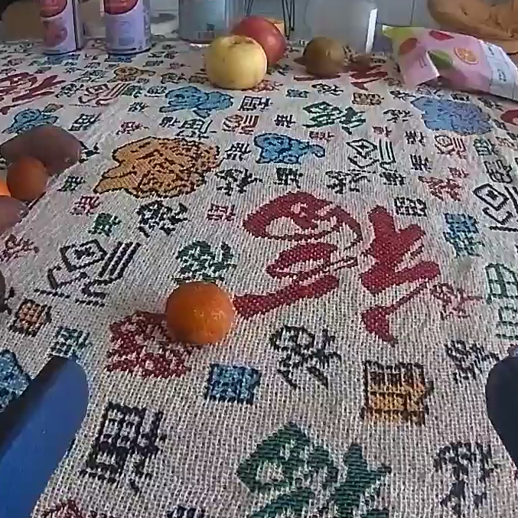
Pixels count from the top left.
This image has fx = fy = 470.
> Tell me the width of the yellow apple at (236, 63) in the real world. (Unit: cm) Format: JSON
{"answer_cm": 6.5}
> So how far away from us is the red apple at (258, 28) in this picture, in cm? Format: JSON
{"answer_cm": 51.3}
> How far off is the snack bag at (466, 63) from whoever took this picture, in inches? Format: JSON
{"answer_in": 20.2}
